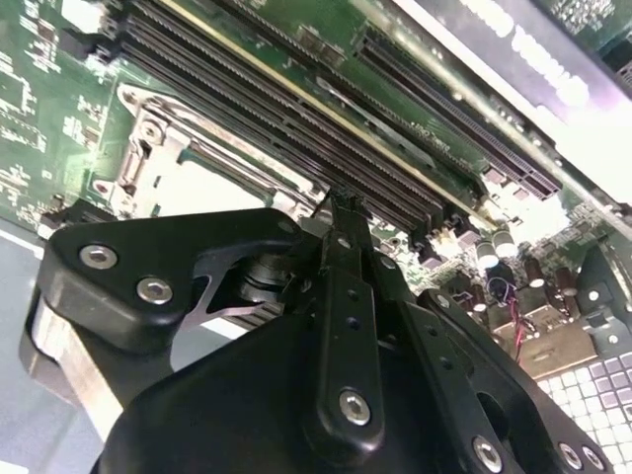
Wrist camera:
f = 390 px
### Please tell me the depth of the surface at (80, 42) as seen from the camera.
approx. 11.8 cm

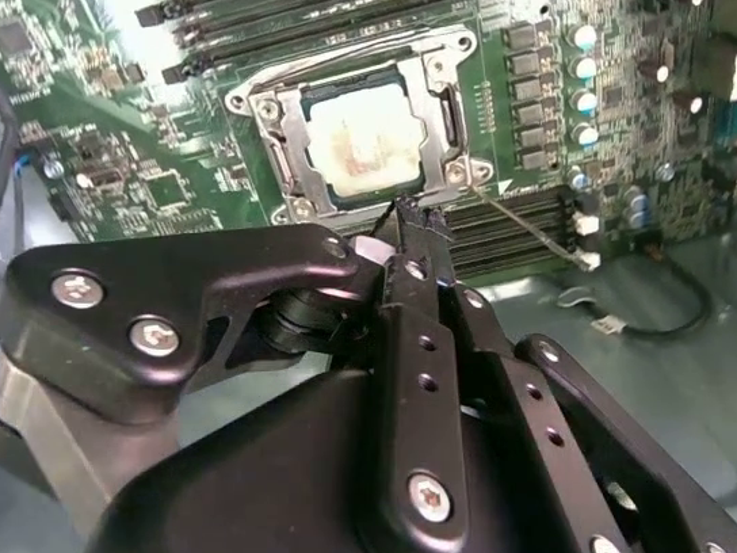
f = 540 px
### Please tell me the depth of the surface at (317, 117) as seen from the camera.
approx. 21.5 cm

